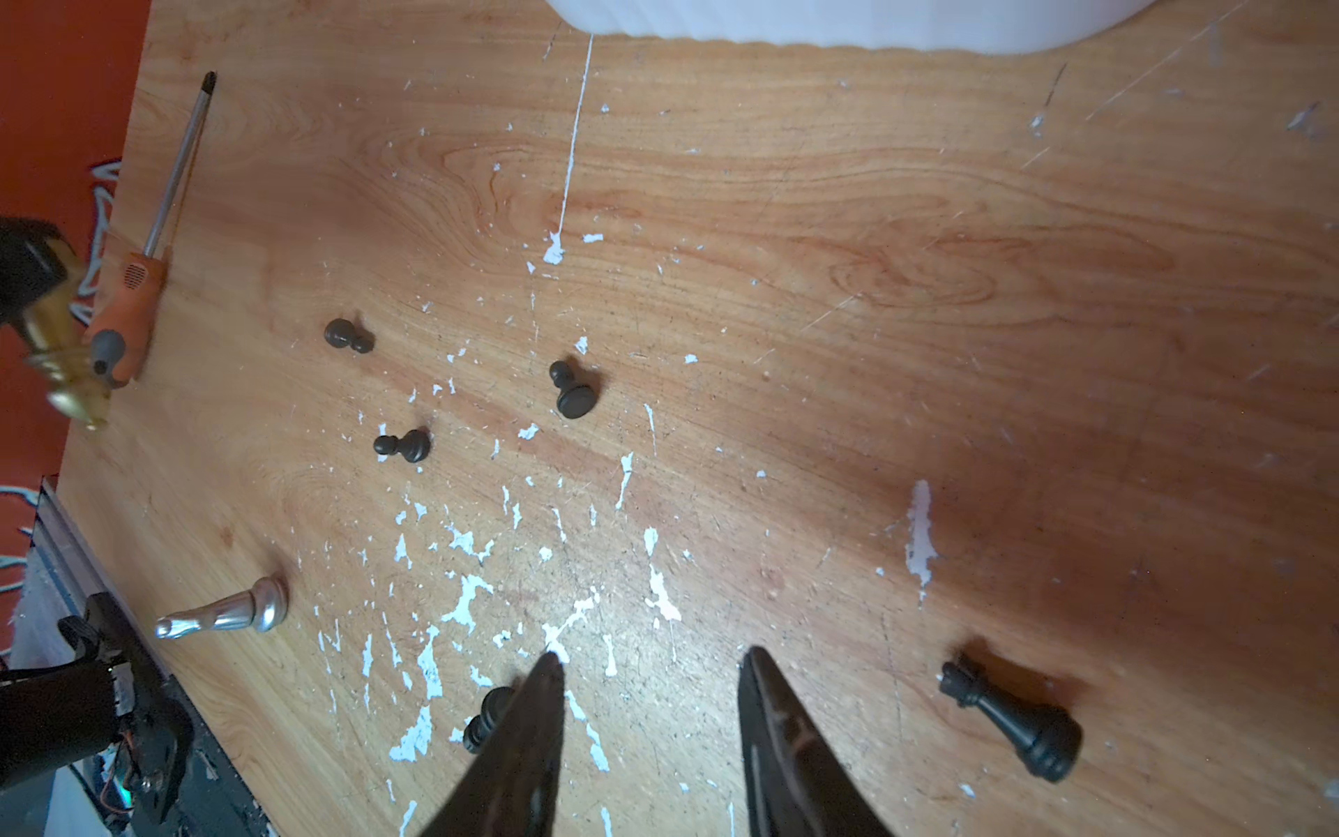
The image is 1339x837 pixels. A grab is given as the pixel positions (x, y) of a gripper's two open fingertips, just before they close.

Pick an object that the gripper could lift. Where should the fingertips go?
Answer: [[350, 373], [355, 300]]

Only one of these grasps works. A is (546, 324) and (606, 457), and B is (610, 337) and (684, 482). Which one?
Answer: A

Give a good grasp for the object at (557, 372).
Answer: [[548, 408], [610, 361]]

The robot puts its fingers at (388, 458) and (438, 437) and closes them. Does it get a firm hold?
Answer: Yes

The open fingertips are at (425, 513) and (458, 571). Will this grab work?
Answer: No

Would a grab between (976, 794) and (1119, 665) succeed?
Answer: Yes

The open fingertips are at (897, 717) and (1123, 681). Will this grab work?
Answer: No

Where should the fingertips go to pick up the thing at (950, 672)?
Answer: [[932, 733], [1090, 677]]

